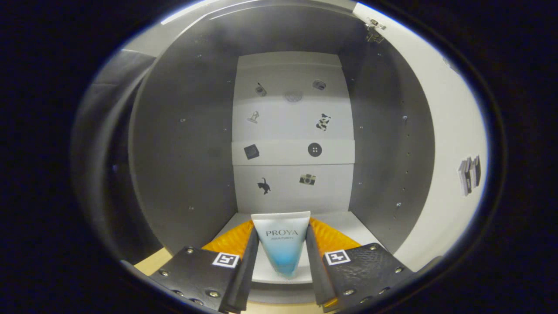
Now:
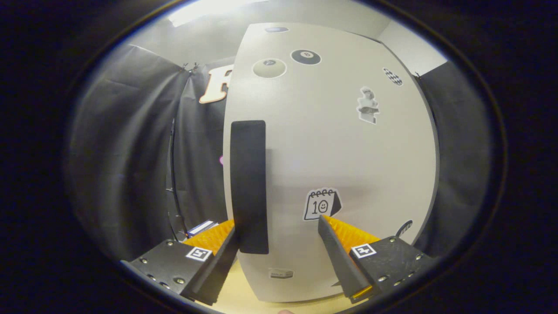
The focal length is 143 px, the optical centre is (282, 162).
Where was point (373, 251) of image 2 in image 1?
on the gripper
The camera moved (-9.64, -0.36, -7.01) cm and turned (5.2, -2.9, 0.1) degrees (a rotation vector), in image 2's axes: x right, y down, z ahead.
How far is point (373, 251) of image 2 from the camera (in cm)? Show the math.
Same point in image 1: it moves with the camera, so can't triangulate
Depth by eye ≈ 6.0 cm
